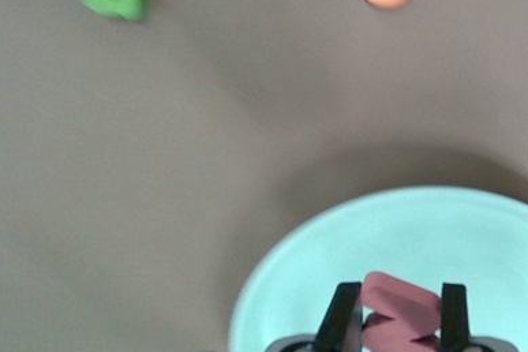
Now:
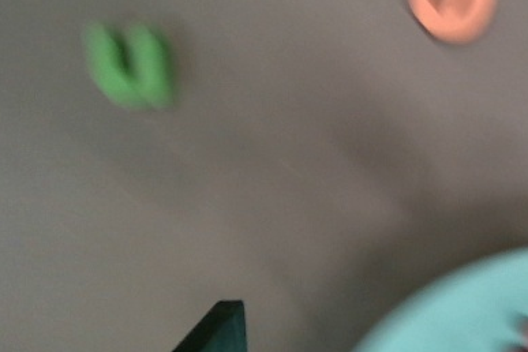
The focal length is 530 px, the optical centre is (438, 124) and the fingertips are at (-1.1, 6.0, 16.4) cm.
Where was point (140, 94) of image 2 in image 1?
[114, 6]
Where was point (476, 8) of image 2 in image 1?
out of view
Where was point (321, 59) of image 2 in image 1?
[268, 4]
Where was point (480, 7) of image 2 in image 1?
out of view
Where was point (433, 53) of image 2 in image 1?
[360, 13]
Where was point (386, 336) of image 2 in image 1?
[283, 254]
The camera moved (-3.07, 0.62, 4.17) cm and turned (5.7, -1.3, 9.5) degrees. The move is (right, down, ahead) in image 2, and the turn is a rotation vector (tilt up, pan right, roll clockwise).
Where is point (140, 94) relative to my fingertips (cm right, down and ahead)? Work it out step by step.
In image 1: (114, 6)
Lens distortion: small
With the camera's turn undone = (114, 6) rotated by (-5.7, 1.3, -9.5) degrees = (124, 114)
Disparity in y = 114 - 94 = 20 px
Pixels from centre = 114 - 124 = -10 px
Depth = (focal length * move down - pixels from centre * move ahead) / disparity = (530 * 0.62 - (-10) * 4.17) / 20 = (328.6 - (-41.7)) / 20 = 370.3 / 20 = 18.5 cm
Right of the camera = (x - centre x) * depth / focal length = (140 - 438) * 18.5 / 530 = -10.4 cm
Down from the camera = (y - centre y) * depth / focal length = (94 - 124) * 18.5 / 530 = -1.0 cm
From the fingertips = (right, down, depth) - fingertips = (-10.4, -1.0, 18.5) - (-1.1, 6.0, 16.4) = (-9.3, -7.0, 2.1) cm
Between the fingers? no
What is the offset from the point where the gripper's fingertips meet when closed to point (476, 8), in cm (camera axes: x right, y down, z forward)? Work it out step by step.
In image 1: out of view, so can't triangulate
Depth ~ 18.0 cm
Right of the camera = (x - centre x) * depth / focal length = (476 - 438) * 18.0 / 530 = 1.3 cm
Down from the camera = (y - centre y) * depth / focal length = (8 - 124) * 18.0 / 530 = -3.9 cm
From the fingertips = (right, down, depth) - fingertips = (1.3, -3.9, 18.0) - (-1.1, 6.0, 16.4) = (2.4, -9.9, 1.6) cm
Between the fingers? no
